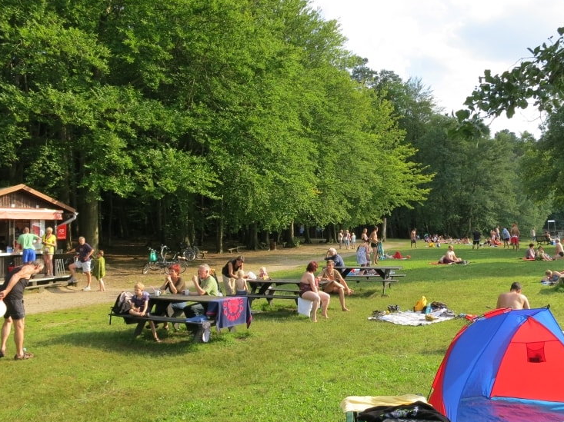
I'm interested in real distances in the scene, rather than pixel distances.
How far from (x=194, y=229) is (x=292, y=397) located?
24636 millimetres

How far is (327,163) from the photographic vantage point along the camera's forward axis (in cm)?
3279

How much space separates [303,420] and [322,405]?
0.47 meters

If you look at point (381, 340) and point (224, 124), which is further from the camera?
point (224, 124)

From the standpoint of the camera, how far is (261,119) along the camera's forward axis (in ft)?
76.7

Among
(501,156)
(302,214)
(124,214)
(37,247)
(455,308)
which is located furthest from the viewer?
(501,156)

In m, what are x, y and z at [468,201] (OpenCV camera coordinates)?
(20.38, -1.09, 54.74)

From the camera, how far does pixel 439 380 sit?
571cm

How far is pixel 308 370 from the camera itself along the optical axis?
24.4ft

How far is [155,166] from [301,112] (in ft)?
39.6

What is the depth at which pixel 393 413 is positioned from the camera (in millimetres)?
4390

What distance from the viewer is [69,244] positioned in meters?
23.2

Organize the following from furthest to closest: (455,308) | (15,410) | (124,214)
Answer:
(124,214) → (455,308) → (15,410)

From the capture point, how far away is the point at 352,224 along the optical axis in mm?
41590

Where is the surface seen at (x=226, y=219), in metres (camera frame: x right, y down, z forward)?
(-3.04, 0.45, 28.64)

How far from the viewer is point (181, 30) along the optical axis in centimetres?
2132

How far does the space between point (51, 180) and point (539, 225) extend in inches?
2530

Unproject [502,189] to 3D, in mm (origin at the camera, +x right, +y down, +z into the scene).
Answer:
(24510, -2395, 55419)

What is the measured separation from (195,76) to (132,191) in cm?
633

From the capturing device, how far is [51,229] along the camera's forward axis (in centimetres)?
1806

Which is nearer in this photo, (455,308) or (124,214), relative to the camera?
(455,308)

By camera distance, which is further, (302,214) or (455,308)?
(302,214)

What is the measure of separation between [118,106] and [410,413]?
17776mm
